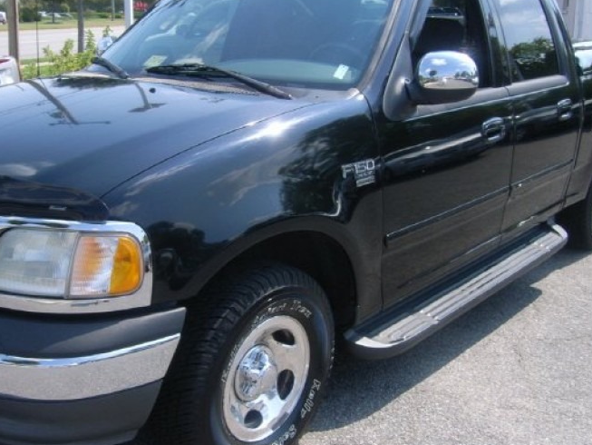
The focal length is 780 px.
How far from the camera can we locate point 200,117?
282cm

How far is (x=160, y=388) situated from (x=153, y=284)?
357 millimetres

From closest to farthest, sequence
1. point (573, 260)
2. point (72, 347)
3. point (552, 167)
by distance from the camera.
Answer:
1. point (72, 347)
2. point (552, 167)
3. point (573, 260)

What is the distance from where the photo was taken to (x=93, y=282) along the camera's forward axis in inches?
90.9

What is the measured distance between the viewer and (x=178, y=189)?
2.46 metres

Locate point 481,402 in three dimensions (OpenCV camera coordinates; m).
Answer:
(0.86, 0.83, 3.69)

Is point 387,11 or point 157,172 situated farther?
point 387,11

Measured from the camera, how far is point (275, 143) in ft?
9.09

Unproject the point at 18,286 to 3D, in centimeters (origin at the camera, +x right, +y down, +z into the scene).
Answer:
(-83, 19, 231)

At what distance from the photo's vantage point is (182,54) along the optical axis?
3760 mm

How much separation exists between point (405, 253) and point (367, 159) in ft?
1.84

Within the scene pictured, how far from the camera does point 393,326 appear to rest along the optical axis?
3.47 meters

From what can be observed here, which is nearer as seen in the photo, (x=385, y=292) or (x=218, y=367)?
(x=218, y=367)

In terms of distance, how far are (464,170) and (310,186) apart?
118cm

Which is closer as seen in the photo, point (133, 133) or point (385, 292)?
point (133, 133)

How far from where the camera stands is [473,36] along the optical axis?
411cm

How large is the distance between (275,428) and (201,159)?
111cm

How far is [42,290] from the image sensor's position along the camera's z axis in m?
2.30

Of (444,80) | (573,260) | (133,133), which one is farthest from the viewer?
(573,260)

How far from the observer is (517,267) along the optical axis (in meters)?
4.37

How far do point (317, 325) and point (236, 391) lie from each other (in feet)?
1.43

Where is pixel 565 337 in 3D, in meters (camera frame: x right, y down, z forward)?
(1.51, 0.65, 4.50)

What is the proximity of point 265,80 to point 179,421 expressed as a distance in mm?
1537
